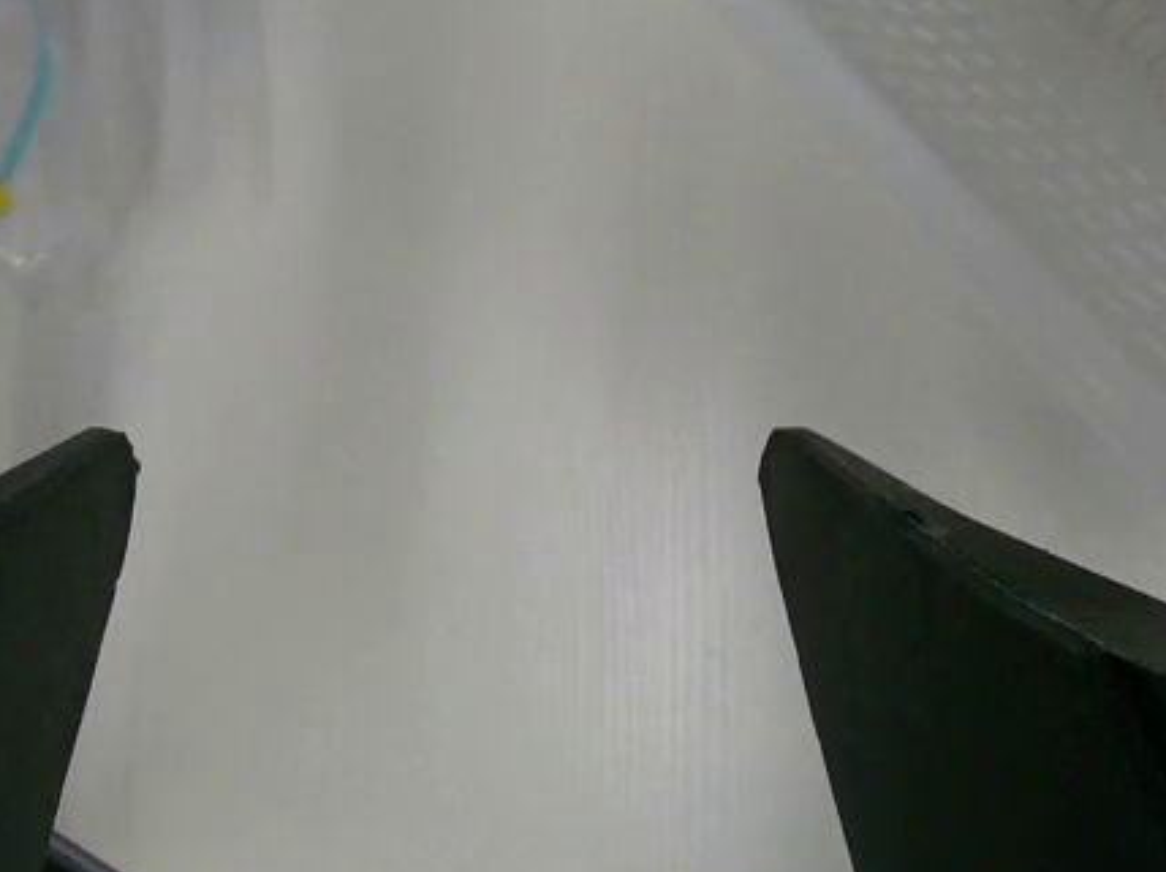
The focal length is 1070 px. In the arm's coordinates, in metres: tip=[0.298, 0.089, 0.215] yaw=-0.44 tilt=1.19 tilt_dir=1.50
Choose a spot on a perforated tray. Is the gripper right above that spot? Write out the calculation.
Perforated tray: pixel (1099, 104)
Spot straight below the gripper: (919, 468)
Gap right in the image ≈ 0.054 m
Gap up in the image ≈ 0.092 m
Image right, in the arm's axes = (cos(yaw), sin(yaw)) = (cos(-0.44), sin(-0.44)) = (0.905, -0.426)
Image up, in the arm's axes = (-sin(yaw), cos(yaw)) = (0.426, 0.905)
Move = gap right × image right + gap up × image up = 0.054 × (0.905, -0.426) + 0.092 × (0.426, 0.905) = (0.088, 0.060) m
Target = tip + move = (0.298, 0.089) + (0.088, 0.060) = (0.386, 0.149) m
Length of the move = √(0.088² + 0.060²) = 0.107 m
Lined up (within 0.02 m)? 0.107 ≥ 0.02, so no
